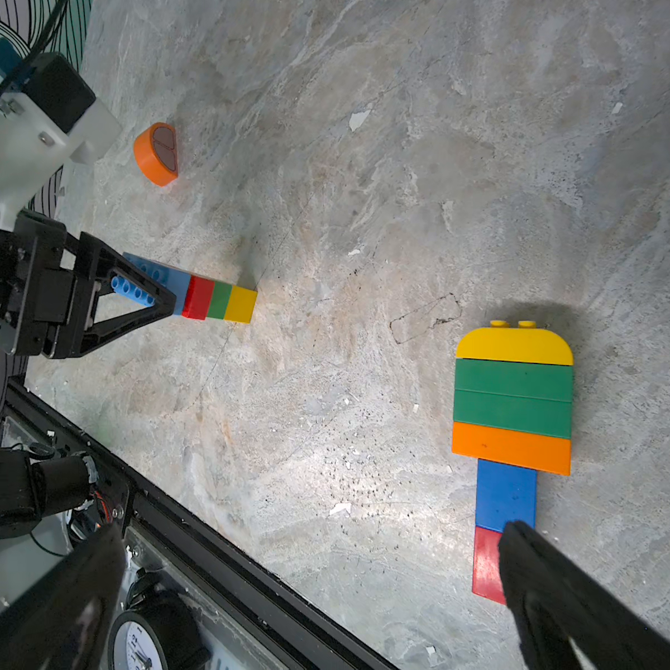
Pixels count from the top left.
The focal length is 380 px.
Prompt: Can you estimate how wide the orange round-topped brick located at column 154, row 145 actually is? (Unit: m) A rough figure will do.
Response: 0.05 meters

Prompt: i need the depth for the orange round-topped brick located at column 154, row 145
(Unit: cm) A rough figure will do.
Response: 45 centimeters

